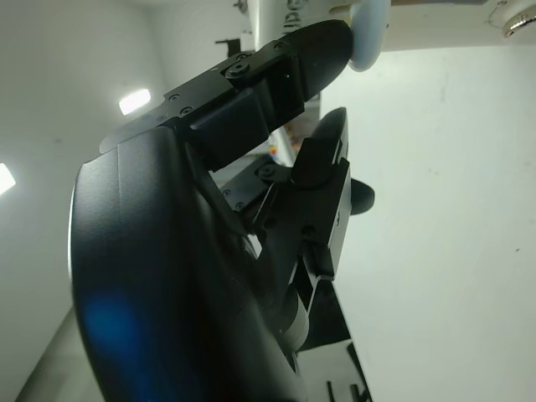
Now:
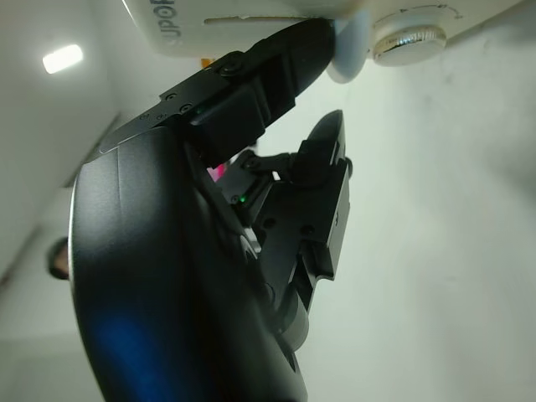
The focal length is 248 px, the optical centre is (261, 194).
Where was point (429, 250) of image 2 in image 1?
out of view
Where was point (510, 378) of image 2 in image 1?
out of view
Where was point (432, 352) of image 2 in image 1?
out of view
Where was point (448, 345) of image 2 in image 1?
out of view
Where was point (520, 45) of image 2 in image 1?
out of view
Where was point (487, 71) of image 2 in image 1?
out of view
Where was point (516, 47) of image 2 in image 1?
out of view
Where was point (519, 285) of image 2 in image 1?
out of view
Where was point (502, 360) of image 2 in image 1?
out of view
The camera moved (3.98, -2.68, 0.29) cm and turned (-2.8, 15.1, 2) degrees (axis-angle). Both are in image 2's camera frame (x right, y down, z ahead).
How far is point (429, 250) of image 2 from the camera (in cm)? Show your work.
In image 1: out of view, so can't triangulate
Depth by eye: about 17.4 cm
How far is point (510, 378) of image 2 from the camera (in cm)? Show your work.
In image 1: out of view, so can't triangulate
Depth by eye: about 13.2 cm
